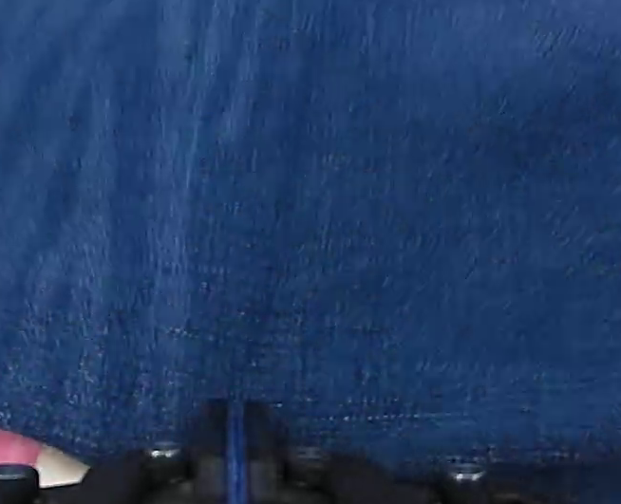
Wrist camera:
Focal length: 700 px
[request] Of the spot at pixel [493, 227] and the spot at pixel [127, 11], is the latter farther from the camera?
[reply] yes
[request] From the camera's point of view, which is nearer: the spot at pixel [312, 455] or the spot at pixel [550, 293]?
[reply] spot at pixel [312, 455]
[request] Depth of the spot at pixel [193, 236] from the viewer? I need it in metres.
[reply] 0.171
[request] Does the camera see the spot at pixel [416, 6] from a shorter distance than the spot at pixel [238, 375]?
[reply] no
